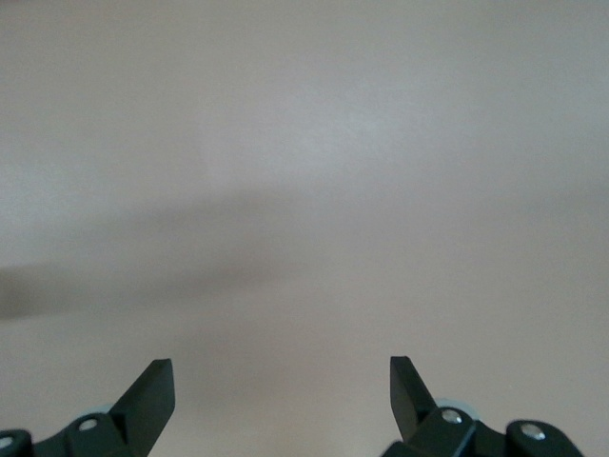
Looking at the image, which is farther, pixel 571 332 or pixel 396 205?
pixel 571 332

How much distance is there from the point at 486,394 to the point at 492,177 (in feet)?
1.20

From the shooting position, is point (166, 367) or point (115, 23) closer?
point (166, 367)

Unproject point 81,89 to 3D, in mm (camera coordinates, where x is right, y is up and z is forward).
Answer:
(-311, 193, 503)

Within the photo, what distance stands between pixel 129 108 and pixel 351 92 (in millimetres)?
313

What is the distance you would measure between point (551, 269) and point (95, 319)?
0.72 meters

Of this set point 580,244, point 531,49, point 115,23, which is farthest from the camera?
point 580,244

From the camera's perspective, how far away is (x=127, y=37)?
49.6 cm

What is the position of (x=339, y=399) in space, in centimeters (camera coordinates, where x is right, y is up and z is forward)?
(5.4, -28.0, 60.5)

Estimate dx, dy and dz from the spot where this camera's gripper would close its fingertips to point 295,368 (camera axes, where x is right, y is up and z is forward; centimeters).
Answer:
(-0.7, -16.4, 42.7)

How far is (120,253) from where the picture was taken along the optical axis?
54.4 centimetres

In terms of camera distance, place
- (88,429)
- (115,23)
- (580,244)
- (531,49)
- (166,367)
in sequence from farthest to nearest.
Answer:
(580,244) → (531,49) → (115,23) → (166,367) → (88,429)

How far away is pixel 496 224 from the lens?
57.2 centimetres

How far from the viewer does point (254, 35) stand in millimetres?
505

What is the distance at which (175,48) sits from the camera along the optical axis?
1.646ft

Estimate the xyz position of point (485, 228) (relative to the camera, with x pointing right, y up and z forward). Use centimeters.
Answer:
(28.0, 0.3, 57.3)

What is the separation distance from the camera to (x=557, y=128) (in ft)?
1.81

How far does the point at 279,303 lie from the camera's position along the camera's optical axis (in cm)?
57.2

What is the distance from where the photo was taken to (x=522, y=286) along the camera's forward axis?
1.945ft

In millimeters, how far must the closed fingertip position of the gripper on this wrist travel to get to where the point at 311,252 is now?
399

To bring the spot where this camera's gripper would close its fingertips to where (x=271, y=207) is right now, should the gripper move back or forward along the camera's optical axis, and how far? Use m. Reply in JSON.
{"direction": "forward", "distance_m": 0.383}

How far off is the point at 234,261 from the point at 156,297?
0.13 metres

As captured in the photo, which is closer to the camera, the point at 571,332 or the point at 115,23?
the point at 115,23

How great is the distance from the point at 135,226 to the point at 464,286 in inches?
20.27

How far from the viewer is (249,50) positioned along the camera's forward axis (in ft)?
1.67

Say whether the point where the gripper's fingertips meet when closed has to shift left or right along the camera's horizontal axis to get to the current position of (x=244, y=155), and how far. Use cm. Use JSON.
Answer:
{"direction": "left", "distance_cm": 8.0}

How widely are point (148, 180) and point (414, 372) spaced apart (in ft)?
1.62
